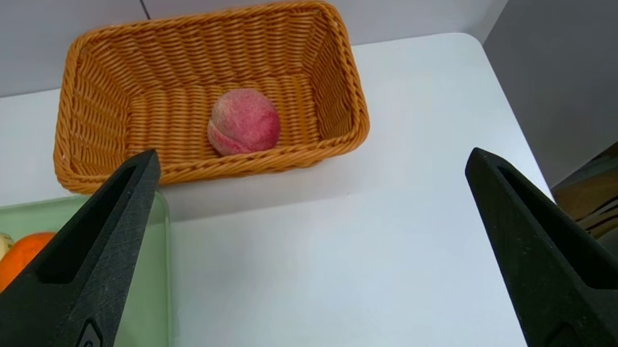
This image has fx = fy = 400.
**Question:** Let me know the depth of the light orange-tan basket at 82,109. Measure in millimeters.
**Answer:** approximately 411 mm

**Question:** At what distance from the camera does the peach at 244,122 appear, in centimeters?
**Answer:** approximately 38 cm

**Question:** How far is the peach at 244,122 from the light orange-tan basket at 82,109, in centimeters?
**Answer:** approximately 17 cm

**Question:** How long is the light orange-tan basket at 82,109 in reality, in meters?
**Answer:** approximately 0.30 m

